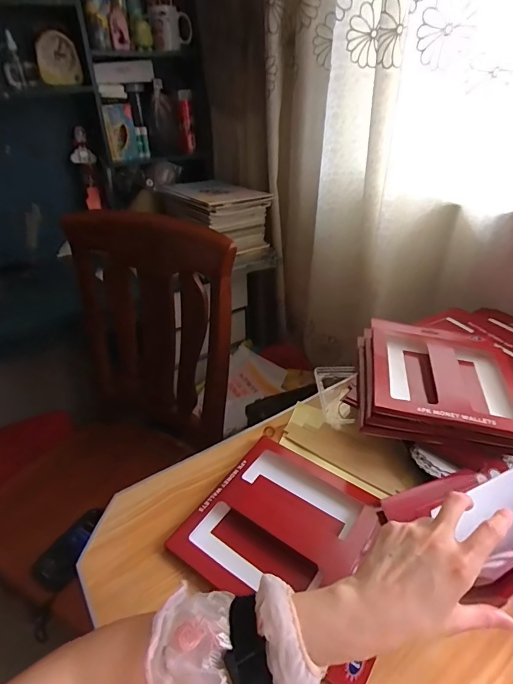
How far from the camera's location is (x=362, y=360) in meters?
0.641

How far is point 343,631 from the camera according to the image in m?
0.303

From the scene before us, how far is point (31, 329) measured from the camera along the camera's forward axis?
107.6 cm

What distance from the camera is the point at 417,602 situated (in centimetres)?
30.8

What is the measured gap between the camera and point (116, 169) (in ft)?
3.902

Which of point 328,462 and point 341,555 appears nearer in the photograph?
point 341,555

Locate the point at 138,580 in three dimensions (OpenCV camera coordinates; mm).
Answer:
(-129, 261, 434)

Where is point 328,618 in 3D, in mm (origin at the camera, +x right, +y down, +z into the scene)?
(56, 216, 308)

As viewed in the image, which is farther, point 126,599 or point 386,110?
point 386,110

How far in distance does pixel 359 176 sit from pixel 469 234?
32.8 centimetres

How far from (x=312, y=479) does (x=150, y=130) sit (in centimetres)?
113.4

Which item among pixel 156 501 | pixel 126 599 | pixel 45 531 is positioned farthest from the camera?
pixel 45 531

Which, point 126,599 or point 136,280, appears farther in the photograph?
point 136,280

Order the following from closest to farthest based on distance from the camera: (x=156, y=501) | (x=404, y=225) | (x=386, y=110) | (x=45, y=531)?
(x=156, y=501), (x=386, y=110), (x=404, y=225), (x=45, y=531)

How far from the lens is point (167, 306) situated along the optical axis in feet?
3.016

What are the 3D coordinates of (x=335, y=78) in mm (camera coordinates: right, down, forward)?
(173, -575, 885)

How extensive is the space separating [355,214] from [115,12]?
0.812 metres

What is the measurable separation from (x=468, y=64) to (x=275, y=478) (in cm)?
77.0

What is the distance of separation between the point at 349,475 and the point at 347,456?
0.028m

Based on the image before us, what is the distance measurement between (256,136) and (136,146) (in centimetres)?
36.5

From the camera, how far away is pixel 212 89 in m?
1.169

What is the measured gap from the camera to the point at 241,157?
122.4 cm

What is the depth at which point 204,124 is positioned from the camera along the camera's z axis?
49.57 inches
